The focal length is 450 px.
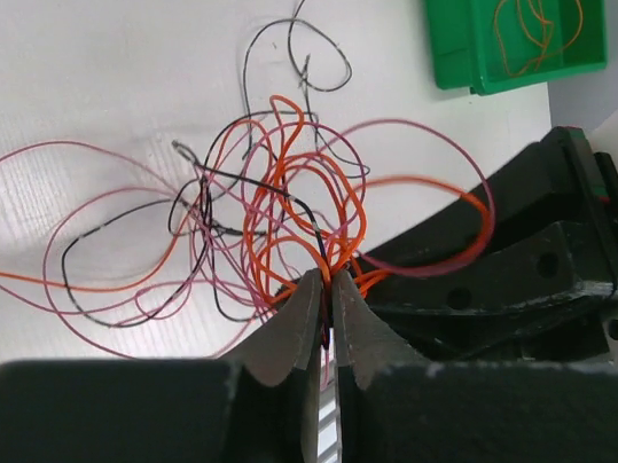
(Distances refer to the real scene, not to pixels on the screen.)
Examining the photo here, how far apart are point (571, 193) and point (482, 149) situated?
43.8cm

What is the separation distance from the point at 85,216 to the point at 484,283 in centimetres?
22.8

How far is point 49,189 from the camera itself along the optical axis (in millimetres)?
258

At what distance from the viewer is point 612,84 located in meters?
0.67

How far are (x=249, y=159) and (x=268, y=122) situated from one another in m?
0.04

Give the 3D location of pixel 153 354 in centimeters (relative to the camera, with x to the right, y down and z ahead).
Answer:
(-10.5, 8.2, 29.9)

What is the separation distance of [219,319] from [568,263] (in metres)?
0.25

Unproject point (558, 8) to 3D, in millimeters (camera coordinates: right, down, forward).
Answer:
(384, -345, 670)

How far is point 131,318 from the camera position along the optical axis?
0.29m

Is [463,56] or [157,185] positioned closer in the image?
[157,185]

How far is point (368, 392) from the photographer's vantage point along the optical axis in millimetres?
40

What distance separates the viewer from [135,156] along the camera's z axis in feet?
0.94

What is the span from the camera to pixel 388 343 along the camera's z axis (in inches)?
3.32

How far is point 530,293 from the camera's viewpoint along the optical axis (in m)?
0.14

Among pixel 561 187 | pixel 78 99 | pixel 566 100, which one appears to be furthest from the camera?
pixel 566 100

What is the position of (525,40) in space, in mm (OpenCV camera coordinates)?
(296, -263, 600)

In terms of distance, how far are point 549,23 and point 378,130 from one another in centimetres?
42.6

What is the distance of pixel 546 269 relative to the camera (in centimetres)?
13.5

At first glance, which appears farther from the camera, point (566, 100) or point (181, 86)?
point (566, 100)

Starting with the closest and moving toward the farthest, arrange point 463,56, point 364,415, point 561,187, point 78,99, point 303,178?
point 364,415 → point 561,187 → point 78,99 → point 303,178 → point 463,56

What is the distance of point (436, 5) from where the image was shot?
1.474 feet

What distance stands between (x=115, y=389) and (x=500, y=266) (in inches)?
5.43
